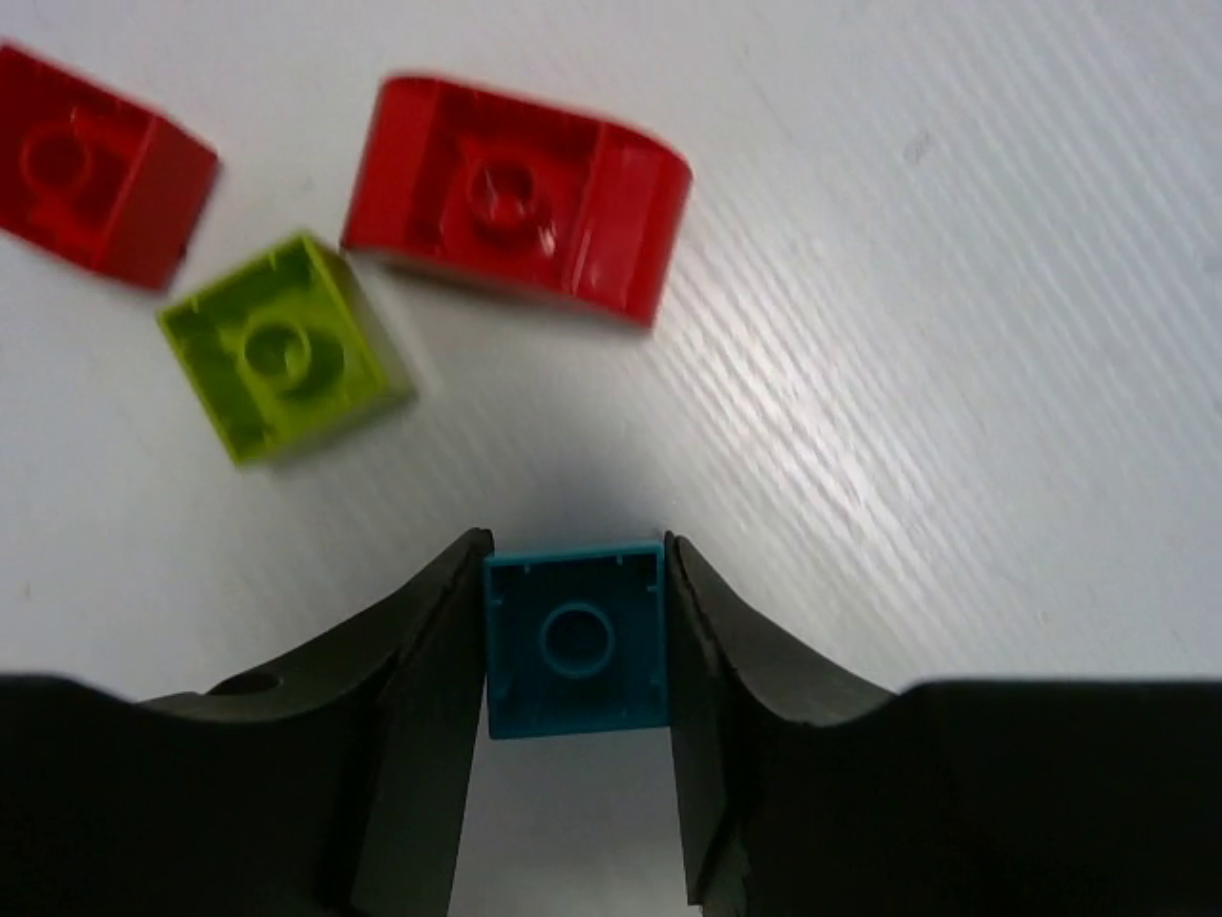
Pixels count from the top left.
the curved red lego seen at (485, 186) width estimate: 3.2 cm
distance from camera to the curved red lego seen at (485, 186): 12.9 cm
the curved red lego seen at (485, 186) actual length: 5.7 cm
the small blue lego seen at (575, 616) observed depth: 13.0 cm
the yellow-green lego seen at (281, 352) z-depth: 13.5 cm
